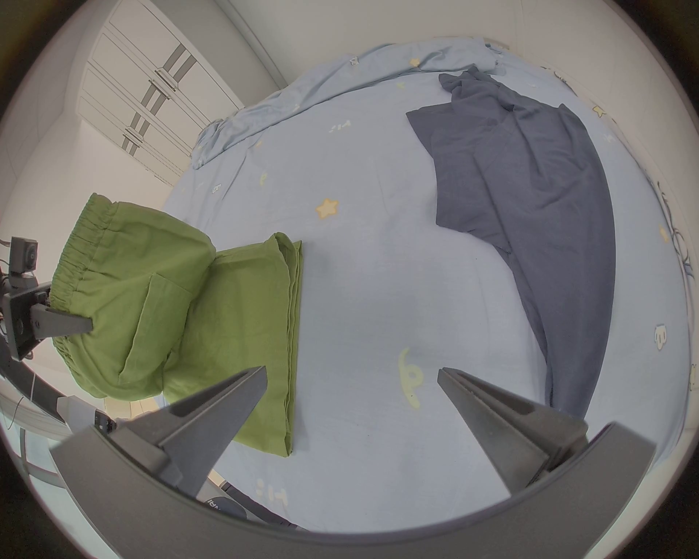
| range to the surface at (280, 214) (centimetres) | 29.2 |
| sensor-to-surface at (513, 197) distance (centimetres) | 15.6 |
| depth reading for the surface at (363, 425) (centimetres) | 15.0 |
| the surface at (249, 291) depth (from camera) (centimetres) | 23.6 |
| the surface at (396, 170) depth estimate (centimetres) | 24.1 |
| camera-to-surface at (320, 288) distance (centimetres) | 21.6 |
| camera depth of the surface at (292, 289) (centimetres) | 22.3 |
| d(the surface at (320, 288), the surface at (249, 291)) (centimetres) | 10.4 |
